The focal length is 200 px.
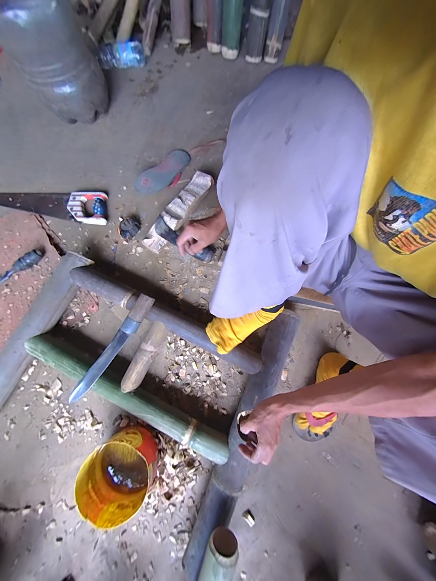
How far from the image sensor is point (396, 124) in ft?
0.54

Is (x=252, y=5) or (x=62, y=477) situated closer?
(x=62, y=477)

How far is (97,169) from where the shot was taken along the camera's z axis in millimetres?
709

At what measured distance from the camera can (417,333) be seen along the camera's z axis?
288 millimetres

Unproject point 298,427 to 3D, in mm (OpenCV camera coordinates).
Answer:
(208, 356, 520)

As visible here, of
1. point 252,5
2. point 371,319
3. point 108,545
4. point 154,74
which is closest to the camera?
point 371,319

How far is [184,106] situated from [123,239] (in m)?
0.56

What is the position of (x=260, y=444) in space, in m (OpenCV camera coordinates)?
(0.077, 0.280, 0.364)

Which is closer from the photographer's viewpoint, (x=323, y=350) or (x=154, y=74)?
(x=323, y=350)

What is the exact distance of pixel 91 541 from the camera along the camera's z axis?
45.7 centimetres

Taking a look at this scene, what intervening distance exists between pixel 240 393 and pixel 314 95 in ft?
1.92

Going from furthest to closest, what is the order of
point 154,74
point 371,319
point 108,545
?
point 154,74, point 108,545, point 371,319

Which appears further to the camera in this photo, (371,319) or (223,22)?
(223,22)

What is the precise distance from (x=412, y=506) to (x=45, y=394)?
38.01 inches

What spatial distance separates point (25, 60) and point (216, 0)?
635mm

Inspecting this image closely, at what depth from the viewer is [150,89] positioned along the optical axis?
0.78m

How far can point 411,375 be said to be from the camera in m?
0.25

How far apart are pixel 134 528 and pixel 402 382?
2.116ft

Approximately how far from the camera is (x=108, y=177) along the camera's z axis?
706 mm

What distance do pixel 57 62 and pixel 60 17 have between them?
0.335 ft

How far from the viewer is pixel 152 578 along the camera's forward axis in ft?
1.44

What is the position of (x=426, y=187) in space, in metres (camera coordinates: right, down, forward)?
(0.181, -0.089, 0.174)

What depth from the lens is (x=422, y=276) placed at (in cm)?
24.9
